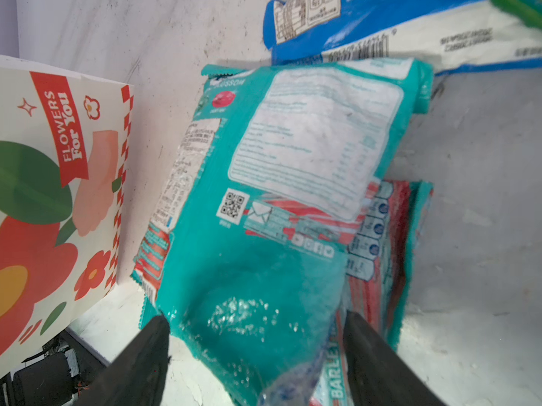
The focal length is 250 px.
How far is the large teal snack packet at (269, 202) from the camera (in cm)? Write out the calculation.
Real span ≈ 12.3 cm
Edges: (204, 363), (326, 63)
Apparent span = √((326 - 204)² + (363 - 63)²) = 324 px
Depth = focal length × real span / apparent span = 250 × 12.3 / 324 = 9.5 cm
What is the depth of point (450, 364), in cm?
11.2
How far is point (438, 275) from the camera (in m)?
0.114
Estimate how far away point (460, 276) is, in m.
0.109
